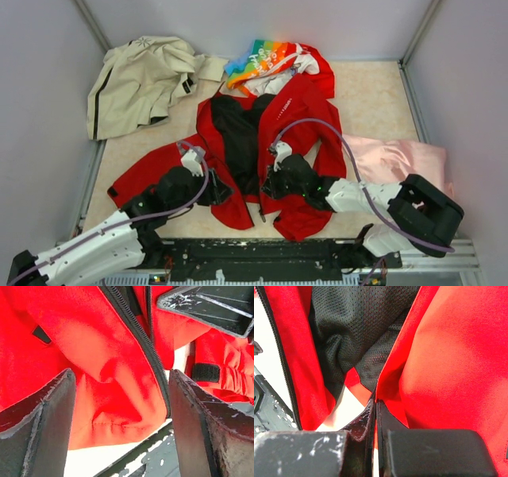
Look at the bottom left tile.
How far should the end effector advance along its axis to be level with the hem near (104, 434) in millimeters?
9 millimetres from the fingertips.

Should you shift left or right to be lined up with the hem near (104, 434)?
Left, as far as I can tell.

